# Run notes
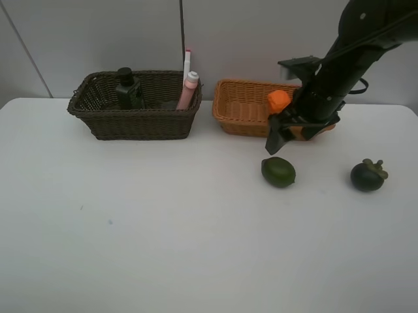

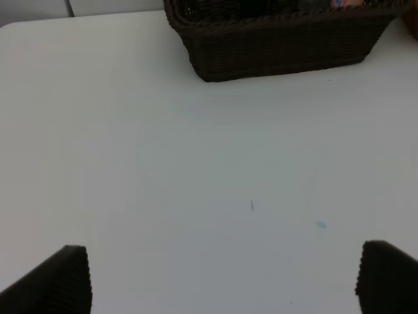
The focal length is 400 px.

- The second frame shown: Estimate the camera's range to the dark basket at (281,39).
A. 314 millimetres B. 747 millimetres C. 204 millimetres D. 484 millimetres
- D. 484 millimetres
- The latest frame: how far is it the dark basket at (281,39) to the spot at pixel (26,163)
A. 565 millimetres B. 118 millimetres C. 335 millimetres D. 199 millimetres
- C. 335 millimetres
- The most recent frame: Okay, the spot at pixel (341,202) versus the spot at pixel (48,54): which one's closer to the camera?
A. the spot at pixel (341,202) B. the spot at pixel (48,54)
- A. the spot at pixel (341,202)
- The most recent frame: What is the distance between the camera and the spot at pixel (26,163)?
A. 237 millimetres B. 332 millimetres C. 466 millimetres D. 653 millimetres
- C. 466 millimetres
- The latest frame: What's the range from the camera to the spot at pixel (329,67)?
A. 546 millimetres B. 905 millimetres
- A. 546 millimetres
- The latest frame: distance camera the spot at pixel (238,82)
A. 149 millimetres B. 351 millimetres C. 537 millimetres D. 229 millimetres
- C. 537 millimetres
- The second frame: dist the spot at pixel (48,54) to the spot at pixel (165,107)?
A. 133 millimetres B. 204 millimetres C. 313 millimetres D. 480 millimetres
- B. 204 millimetres
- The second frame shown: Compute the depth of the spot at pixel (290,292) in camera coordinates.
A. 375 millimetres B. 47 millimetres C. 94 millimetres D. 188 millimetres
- A. 375 millimetres
